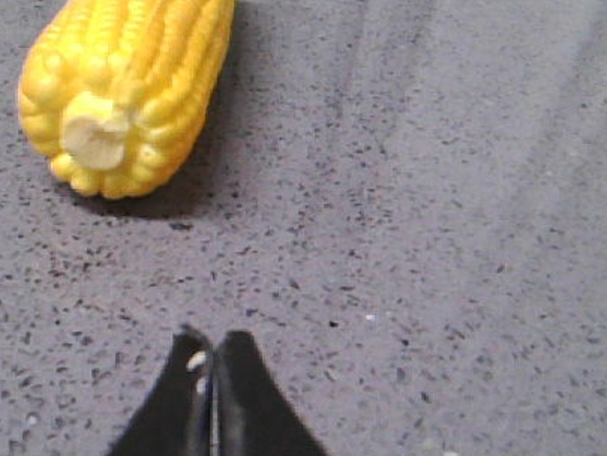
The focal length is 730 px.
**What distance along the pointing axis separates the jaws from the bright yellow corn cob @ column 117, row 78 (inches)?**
~3.2 inches

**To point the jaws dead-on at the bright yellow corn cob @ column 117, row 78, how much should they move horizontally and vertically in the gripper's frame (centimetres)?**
Left by 2.4 centimetres, up by 3.1 centimetres

